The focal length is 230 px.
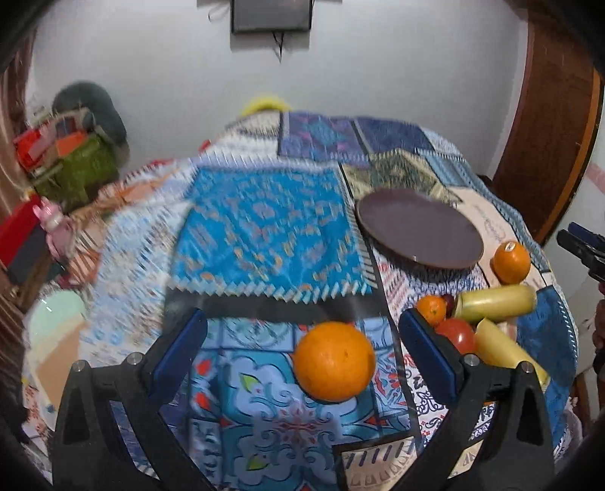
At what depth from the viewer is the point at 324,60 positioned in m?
0.974

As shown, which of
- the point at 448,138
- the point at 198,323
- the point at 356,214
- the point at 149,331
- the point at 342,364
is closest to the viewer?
the point at 198,323

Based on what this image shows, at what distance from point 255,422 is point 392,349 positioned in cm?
13.1

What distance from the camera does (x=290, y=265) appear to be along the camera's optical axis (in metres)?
0.248

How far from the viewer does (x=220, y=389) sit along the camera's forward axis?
15.4 cm

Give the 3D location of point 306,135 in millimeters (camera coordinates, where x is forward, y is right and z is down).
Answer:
(481, 7, -242)

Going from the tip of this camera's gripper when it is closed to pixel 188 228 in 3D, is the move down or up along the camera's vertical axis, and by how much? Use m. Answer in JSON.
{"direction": "up", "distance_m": 0.052}

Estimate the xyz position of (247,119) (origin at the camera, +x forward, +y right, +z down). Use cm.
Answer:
(49.4, -13.4, -30.0)

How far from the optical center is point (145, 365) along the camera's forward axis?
0.190ft

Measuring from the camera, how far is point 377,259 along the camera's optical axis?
257 millimetres

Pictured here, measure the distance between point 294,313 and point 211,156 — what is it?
0.333 m

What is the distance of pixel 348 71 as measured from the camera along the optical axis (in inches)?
40.77

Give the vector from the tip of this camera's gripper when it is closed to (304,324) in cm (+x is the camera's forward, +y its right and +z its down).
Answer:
(7.2, 0.2, 3.9)

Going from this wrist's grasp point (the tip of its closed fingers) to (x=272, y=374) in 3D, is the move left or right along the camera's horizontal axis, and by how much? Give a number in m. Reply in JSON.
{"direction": "left", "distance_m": 0.024}

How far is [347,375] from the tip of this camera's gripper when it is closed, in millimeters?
62

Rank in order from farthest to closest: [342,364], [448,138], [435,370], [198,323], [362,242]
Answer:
[448,138], [362,242], [342,364], [198,323], [435,370]

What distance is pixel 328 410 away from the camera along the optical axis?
0.480ft

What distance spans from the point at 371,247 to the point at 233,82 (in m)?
1.214

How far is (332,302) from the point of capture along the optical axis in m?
0.217

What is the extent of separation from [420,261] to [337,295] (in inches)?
3.86

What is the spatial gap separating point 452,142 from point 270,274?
1899 millimetres

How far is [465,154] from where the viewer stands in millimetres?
1529

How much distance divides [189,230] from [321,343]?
183 millimetres

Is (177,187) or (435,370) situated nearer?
(435,370)

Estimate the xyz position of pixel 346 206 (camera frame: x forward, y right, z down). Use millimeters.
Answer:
(325, 61, -53)

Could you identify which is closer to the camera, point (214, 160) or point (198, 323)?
point (198, 323)

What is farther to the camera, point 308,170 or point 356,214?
point 308,170
